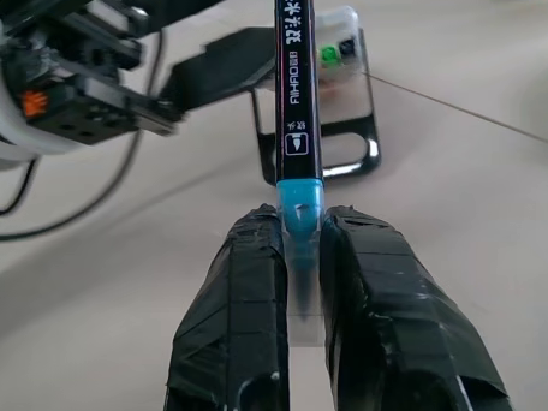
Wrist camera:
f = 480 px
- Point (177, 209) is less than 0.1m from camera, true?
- no
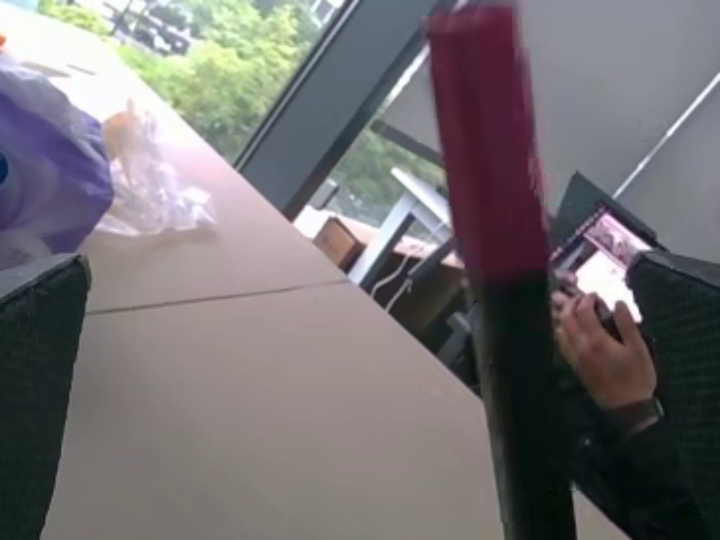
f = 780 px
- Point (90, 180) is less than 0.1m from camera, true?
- no
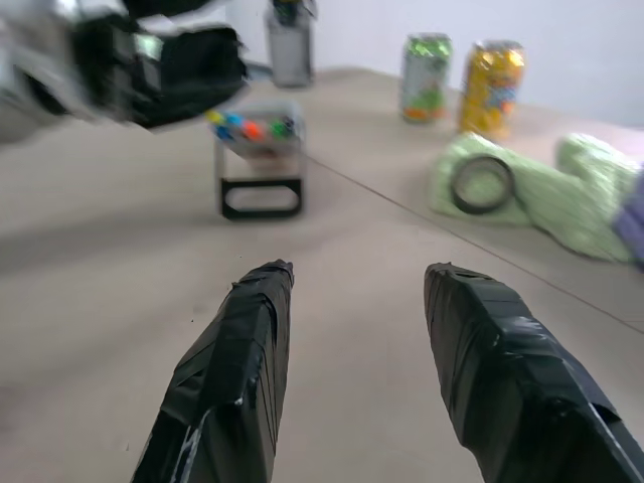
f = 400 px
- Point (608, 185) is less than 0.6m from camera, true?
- yes
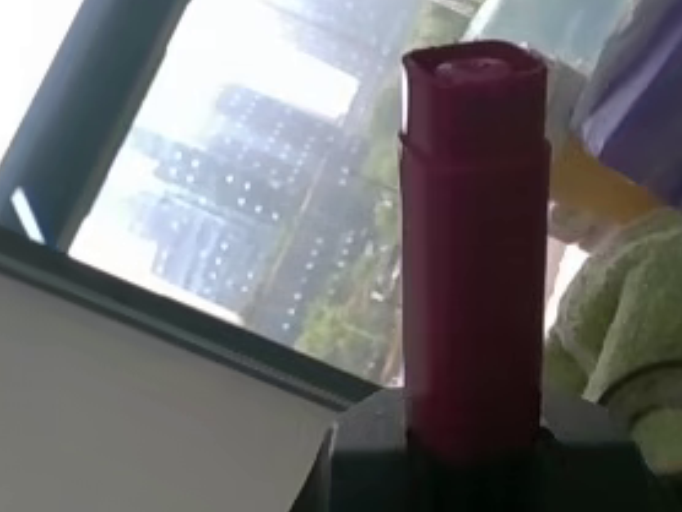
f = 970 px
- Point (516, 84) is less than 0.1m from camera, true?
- yes
